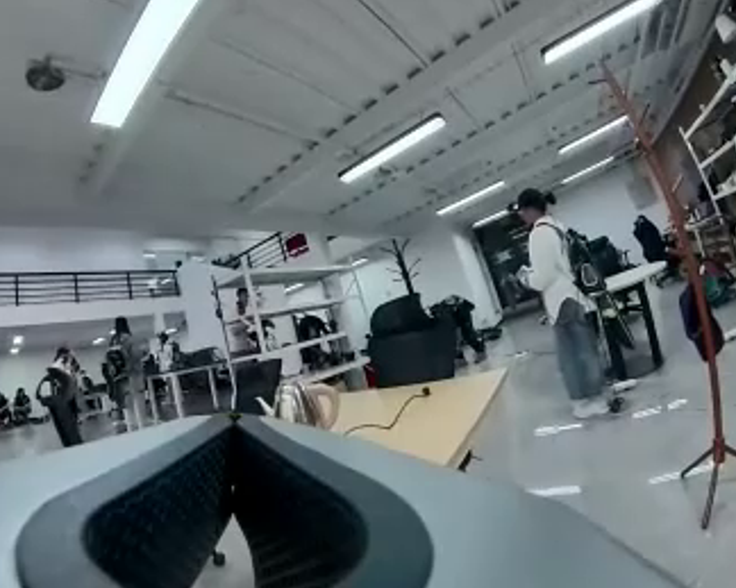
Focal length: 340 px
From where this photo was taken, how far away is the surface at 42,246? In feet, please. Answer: 10.3 feet.
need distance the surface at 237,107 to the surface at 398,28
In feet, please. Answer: 3.1 feet.
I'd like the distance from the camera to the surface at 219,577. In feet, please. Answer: 3.2 feet.
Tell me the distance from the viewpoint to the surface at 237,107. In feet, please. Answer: 5.3 feet.
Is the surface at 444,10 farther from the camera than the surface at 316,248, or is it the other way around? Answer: The surface at 316,248.
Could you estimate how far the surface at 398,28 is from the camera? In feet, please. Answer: 5.0 feet.
